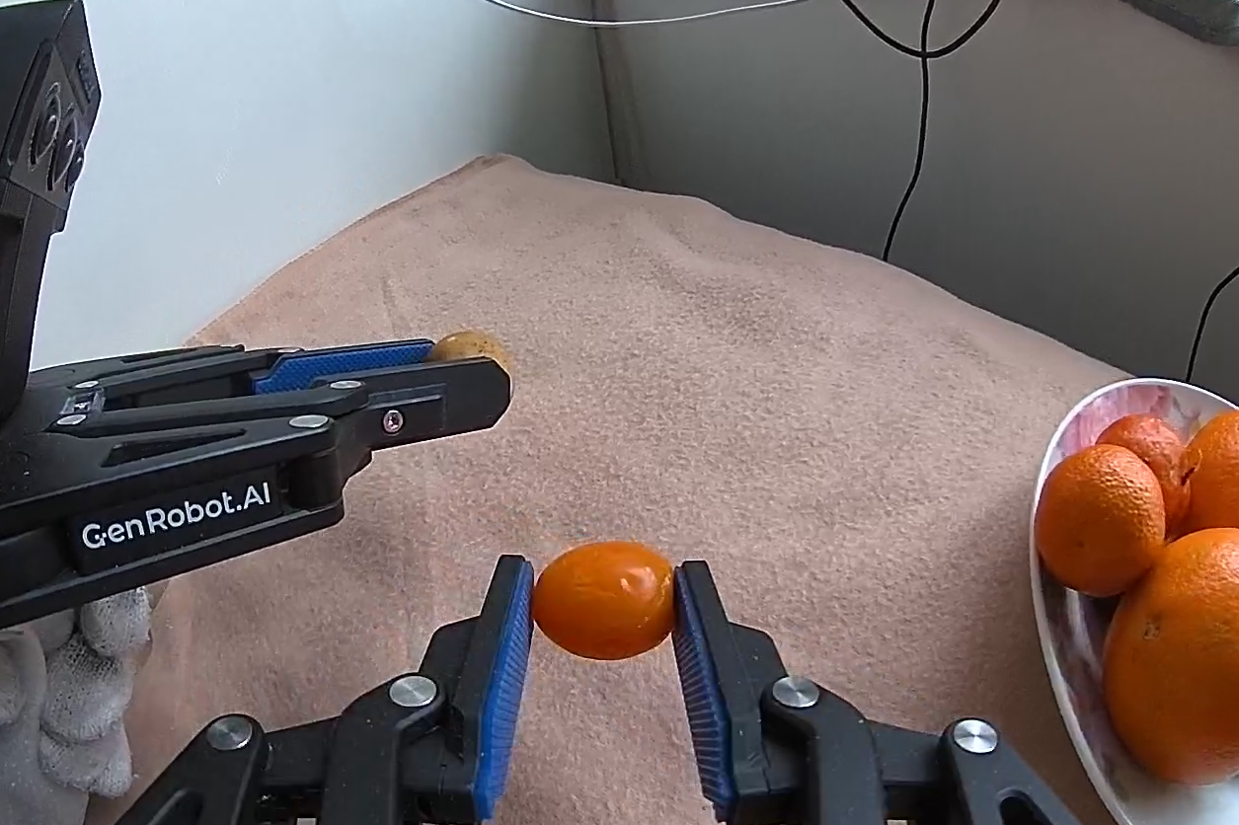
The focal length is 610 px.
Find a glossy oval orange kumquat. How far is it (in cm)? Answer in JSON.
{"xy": [604, 600], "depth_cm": 10.9}
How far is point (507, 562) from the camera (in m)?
0.116
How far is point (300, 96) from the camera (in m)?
0.281
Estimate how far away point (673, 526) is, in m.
0.187
